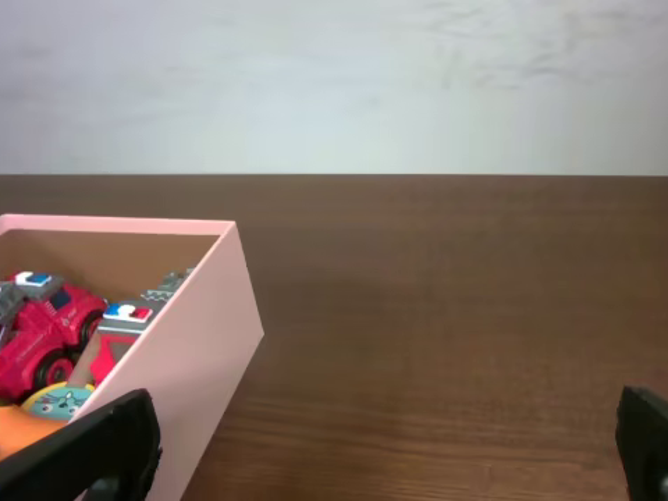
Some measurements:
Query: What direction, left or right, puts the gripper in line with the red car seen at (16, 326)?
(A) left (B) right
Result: (A) left
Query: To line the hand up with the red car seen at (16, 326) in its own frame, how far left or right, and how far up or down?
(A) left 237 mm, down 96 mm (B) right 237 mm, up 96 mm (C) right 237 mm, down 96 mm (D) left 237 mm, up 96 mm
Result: (A) left 237 mm, down 96 mm
